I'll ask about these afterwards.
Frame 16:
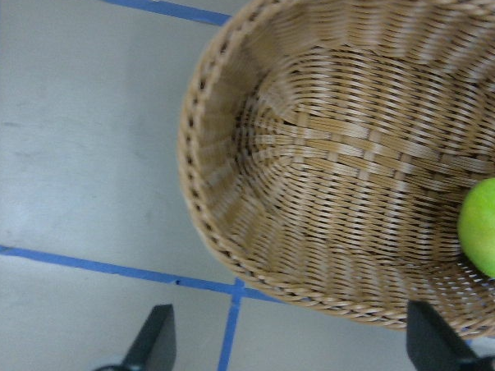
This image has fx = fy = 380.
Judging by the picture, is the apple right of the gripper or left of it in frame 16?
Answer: right
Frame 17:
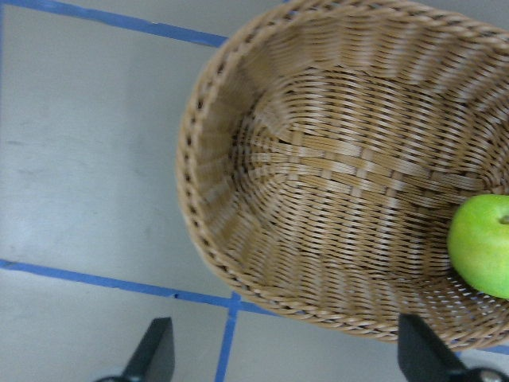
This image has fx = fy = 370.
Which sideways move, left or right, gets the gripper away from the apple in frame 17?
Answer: left
